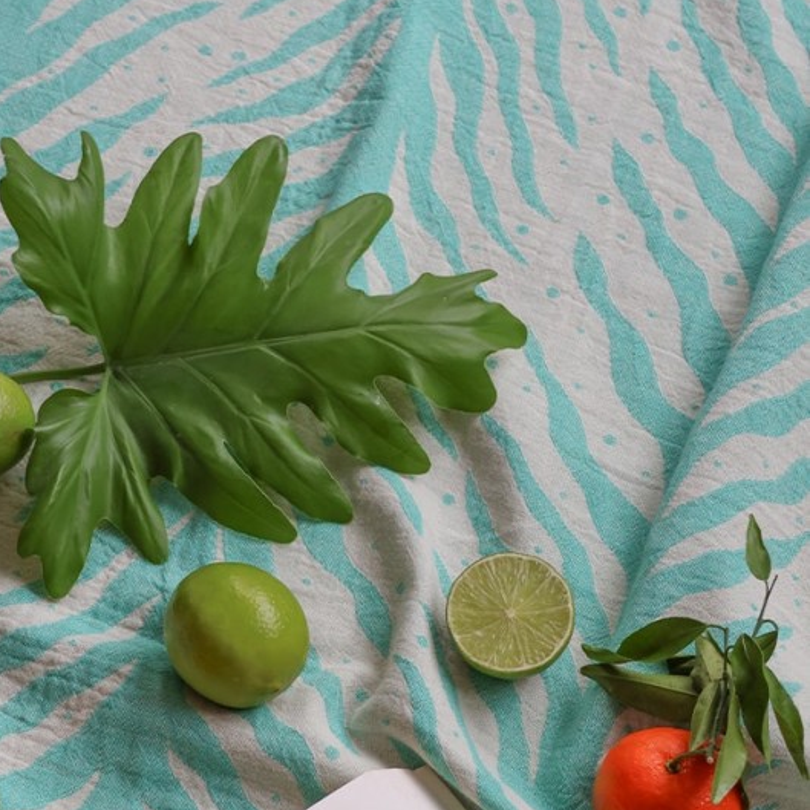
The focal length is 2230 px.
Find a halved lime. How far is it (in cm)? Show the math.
Location: (510, 614)
Endpoints: (447, 594), (571, 634)
Size in pixels = √((571 − 447)² + (634 − 594)²) = 130 px
Physical size ≈ 5.1 cm
Depth = focal length × physical size / size in pixels = 2230 × 5.1 / 130 = 87.5 cm
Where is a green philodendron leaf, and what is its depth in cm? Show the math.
Location: (225, 351)
Endpoints: (46, 401), (524, 342)
Size in pixels = √((524 − 46)² + (401 − 342)²) = 482 px
Physical size ≈ 19.4 cm
Depth = focal length × physical size / size in pixels = 2230 × 19.4 / 482 = 89.8 cm
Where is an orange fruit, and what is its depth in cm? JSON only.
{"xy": [662, 804], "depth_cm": 81.7}
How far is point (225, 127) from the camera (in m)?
0.985
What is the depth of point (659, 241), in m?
0.963
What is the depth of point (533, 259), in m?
0.960
